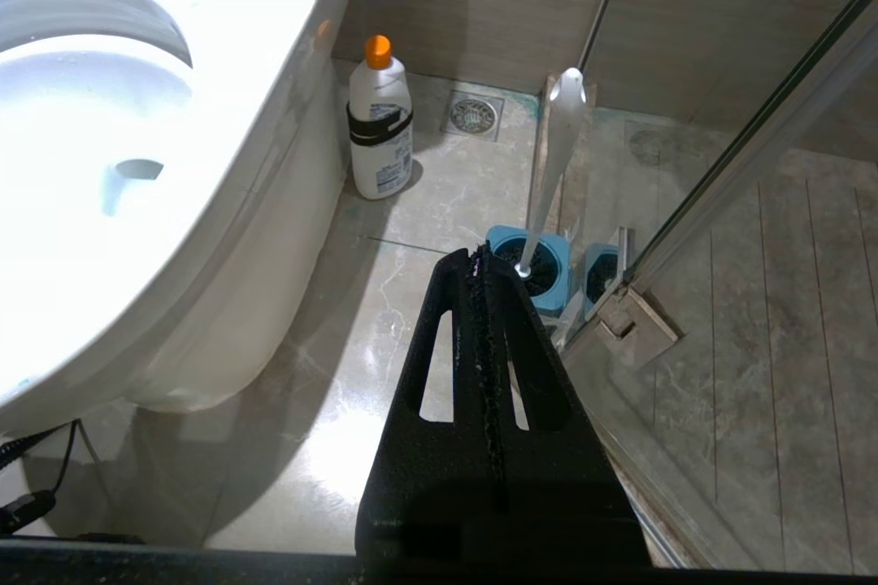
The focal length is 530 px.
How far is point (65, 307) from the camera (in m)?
0.311
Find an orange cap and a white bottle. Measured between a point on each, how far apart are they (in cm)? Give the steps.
Orange cap: pixel (377, 45), depth: about 60.5 cm
White bottle: pixel (381, 102), depth: about 64.0 cm
Offset in the image plane: about 5.3 cm
Depth offset = 64.0 - 60.5 = 3.5 cm
Straight-line distance = sqrt(offset in the image plane^2 + depth offset^2) = sqrt(5.3^2 + 3.5^2) = 6.4 cm
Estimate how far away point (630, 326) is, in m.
0.422
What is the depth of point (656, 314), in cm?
39.0
